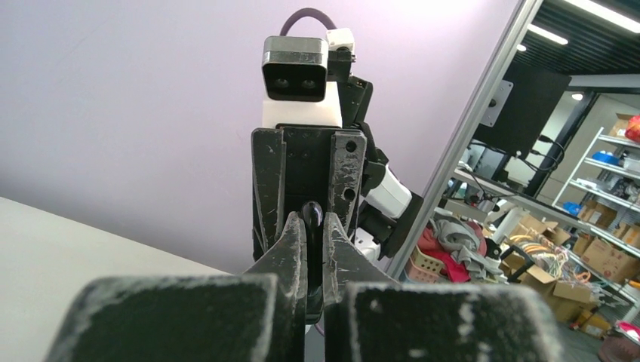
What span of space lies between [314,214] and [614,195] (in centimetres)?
475.9

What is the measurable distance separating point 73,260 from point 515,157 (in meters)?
1.004

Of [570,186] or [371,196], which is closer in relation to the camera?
[371,196]

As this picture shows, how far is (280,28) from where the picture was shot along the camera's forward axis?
654 millimetres

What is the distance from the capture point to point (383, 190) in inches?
18.15

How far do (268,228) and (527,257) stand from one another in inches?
74.34

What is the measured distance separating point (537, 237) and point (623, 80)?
68.31 inches

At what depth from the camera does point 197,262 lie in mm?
801

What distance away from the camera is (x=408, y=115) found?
69.7cm

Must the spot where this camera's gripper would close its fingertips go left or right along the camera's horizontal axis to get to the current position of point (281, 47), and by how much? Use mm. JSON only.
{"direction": "left", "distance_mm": 23}

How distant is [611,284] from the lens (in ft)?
10.479

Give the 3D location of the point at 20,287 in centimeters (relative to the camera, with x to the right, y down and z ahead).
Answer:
(-48.5, 17.1, 51.9)

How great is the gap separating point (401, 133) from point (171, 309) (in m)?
0.710

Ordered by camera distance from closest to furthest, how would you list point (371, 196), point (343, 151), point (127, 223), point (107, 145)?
point (343, 151) < point (371, 196) < point (107, 145) < point (127, 223)

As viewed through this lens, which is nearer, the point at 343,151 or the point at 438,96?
the point at 343,151

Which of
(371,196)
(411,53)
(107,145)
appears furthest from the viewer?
(107,145)

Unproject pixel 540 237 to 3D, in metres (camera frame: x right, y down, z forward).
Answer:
(2.403, 0.618, 3.539)

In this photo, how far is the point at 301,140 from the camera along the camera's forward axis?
8.78 inches

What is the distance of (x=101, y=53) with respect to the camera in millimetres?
663

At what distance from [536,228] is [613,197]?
826 mm

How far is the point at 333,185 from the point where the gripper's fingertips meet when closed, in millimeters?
65

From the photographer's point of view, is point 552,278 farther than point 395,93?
Yes

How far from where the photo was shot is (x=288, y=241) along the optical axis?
108mm

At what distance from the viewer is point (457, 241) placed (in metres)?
0.768

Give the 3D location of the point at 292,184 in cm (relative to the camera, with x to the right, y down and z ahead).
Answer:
(-2.1, 0.2, 23.2)

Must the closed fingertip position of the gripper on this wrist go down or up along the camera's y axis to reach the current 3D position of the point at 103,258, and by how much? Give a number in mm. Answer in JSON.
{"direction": "down", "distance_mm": 135}

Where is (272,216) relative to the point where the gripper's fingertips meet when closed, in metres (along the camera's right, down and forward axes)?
(-0.029, 0.004, 0.056)
